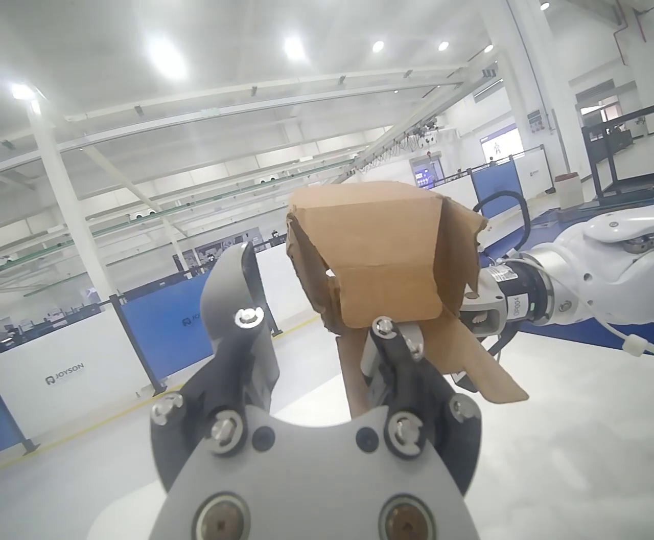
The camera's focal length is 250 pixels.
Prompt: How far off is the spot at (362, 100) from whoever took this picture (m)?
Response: 5.55 meters

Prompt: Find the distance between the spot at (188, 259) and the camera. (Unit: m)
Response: 5.58 meters

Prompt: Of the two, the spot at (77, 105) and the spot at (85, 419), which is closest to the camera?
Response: the spot at (85, 419)

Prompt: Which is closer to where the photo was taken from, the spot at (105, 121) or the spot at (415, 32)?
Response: the spot at (105, 121)

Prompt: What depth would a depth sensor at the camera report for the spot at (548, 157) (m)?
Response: 4.42 meters

